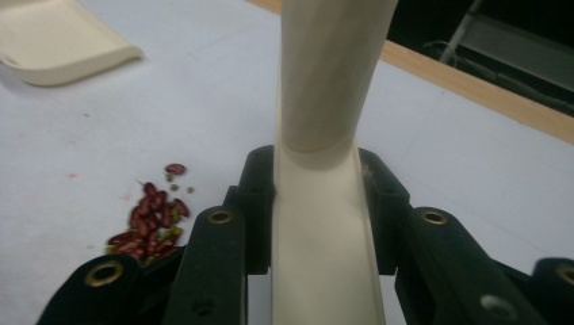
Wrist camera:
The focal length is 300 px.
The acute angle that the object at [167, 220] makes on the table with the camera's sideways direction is 76°.
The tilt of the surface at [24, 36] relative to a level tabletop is 1°.
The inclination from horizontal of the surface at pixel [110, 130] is 0°.
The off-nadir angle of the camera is 40°.
